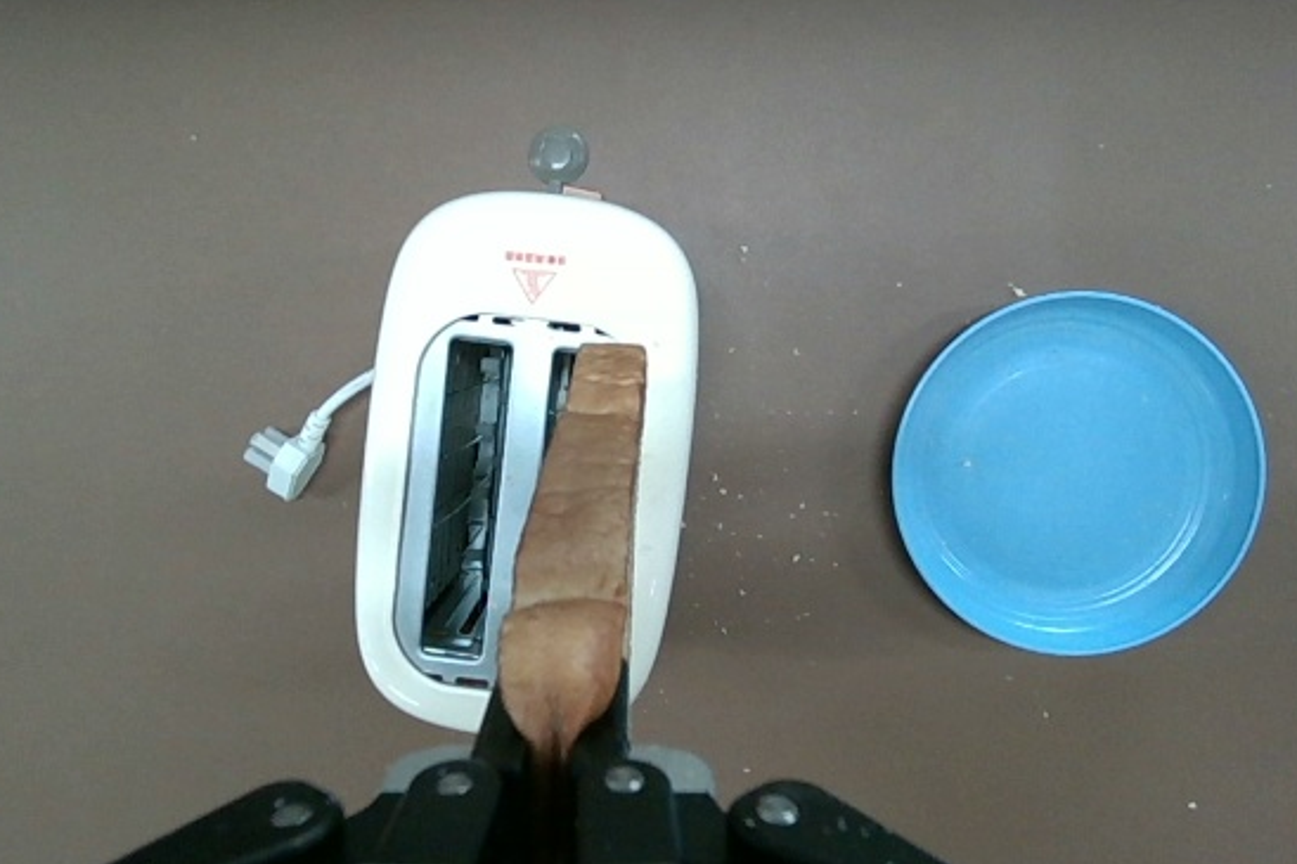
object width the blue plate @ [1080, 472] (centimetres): 19.7
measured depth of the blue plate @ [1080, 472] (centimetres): 50.8
